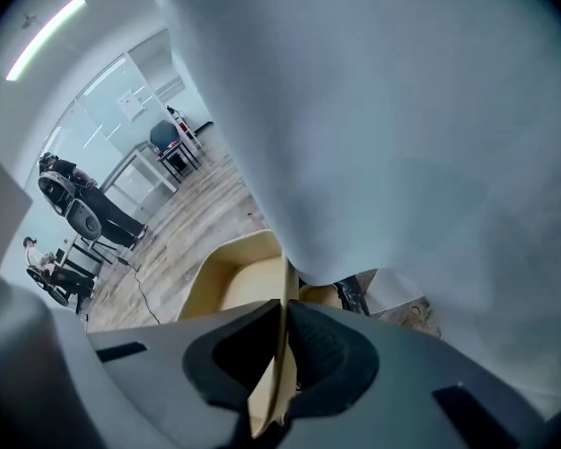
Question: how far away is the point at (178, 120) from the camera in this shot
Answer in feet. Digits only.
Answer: 7.2

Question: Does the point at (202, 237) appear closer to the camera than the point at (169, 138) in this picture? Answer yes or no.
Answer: yes

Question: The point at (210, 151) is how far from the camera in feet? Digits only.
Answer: 7.0

